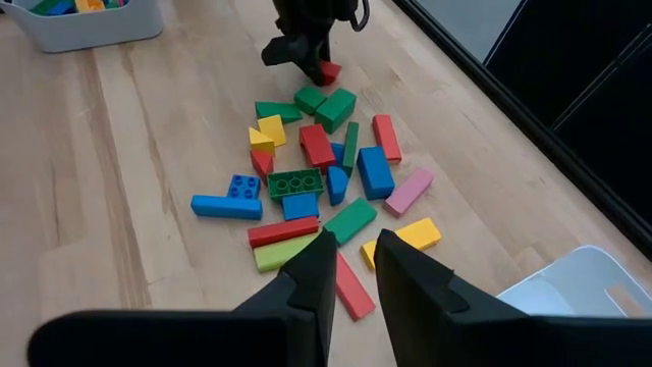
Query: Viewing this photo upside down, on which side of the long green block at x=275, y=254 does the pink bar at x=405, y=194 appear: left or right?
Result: left
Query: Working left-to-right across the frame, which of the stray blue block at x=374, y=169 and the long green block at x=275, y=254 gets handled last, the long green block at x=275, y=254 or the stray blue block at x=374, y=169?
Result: the stray blue block
